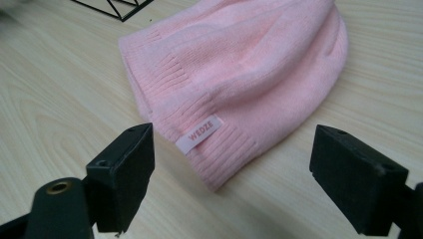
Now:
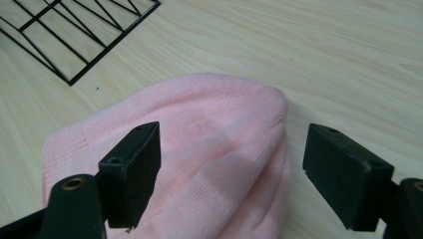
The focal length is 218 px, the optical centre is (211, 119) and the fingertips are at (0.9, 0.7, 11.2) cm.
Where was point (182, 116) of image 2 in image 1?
[249, 6]
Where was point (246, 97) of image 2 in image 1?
out of view
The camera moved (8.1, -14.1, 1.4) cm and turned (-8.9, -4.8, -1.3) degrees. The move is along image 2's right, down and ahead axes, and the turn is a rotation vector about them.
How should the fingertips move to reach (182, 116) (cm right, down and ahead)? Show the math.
In image 1: (249, 6)
Lens distortion: small
Corrected for the turn = (249, 6) rotated by (8.9, 4.8, 1.3) degrees = (276, -43)
Disparity in y = -43 - 116 = -159 px
Pixels from centre = -43 - 119 = -162 px
Depth = (focal length × move down - pixels from centre × move ahead) / disparity = (218 × (-14.1) - (-162) × 1.4) / (-159) = (-3073.8 - (-226.8)) / (-159) = -2847 / (-159) = 17.9 cm
Right of the camera = (x - centre x) × depth / focal length = (182 - 211) × 17.9 / 218 = -2.4 cm
Down from the camera = (y - centre y) × depth / focal length = (116 - 119) × 17.9 / 218 = -0.2 cm
From the fingertips = (right, down, depth) - fingertips = (-2.4, -0.2, 17.9) - (0.9, 0.7, 11.2) = (-3.3, -0.9, 6.7) cm
Between the fingers? no
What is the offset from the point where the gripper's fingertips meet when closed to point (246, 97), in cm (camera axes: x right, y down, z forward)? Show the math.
In image 1: out of view, so can't triangulate
Estimated depth ≈ 16.0 cm
Right of the camera = (x - centre x) × depth / focal length = (246 - 211) × 16.0 / 218 = 2.6 cm
Down from the camera = (y - centre y) × depth / focal length = (97 - 119) × 16.0 / 218 = -1.6 cm
From the fingertips = (right, down, depth) - fingertips = (2.6, -1.6, 16.0) - (0.9, 0.7, 11.2) = (1.7, -2.3, 4.8) cm
Between the fingers? no
